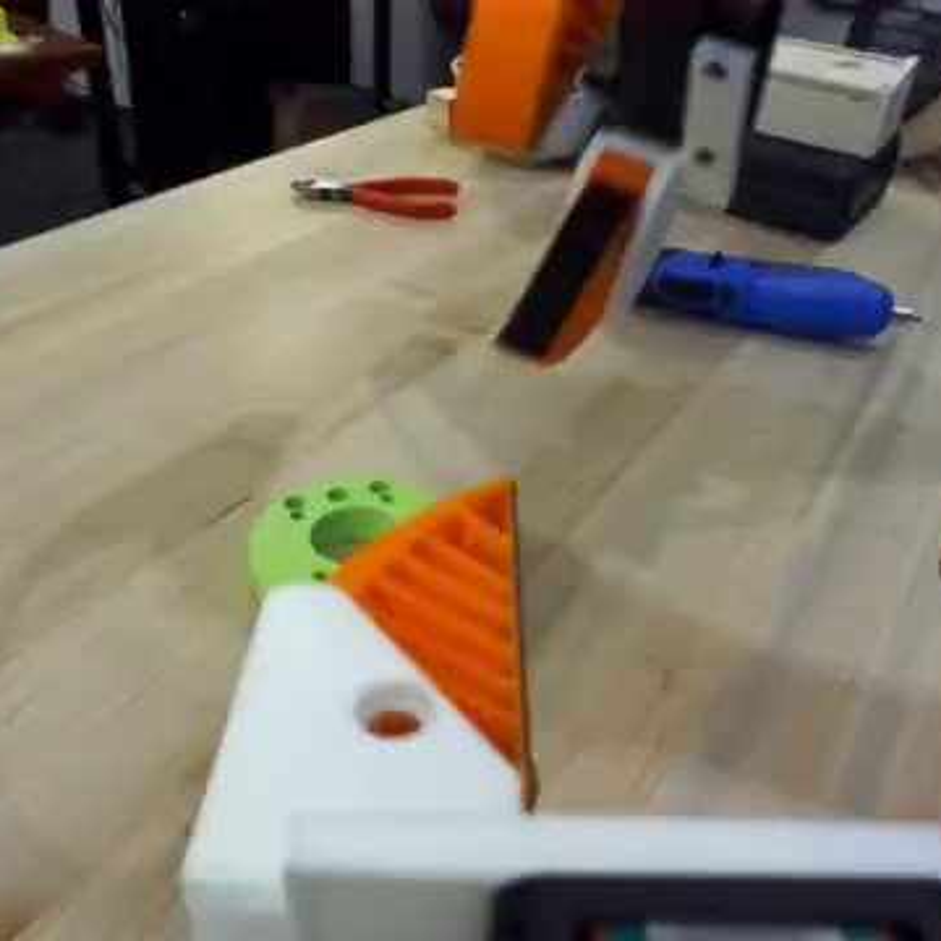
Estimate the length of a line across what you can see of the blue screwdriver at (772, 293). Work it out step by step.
Actual span ~ 4.7 cm
Edges: (766, 334), (778, 262)
Span in the image = sqrt((778 - 766)**2 + (334 - 262)**2) = 73 px
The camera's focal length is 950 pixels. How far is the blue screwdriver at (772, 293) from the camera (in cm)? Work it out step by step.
Distance from the camera = focal length * actual span / span in the image = 950 * 4.7 / 73 = 61.2 cm
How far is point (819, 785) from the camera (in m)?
0.35
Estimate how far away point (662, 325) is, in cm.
63.2
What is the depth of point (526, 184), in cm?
83.4
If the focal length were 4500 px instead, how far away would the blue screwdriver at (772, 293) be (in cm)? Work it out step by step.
Distance from the camera = focal length * actual span / span in the image = 4500 * 4.7 / 73 = 289.7 cm
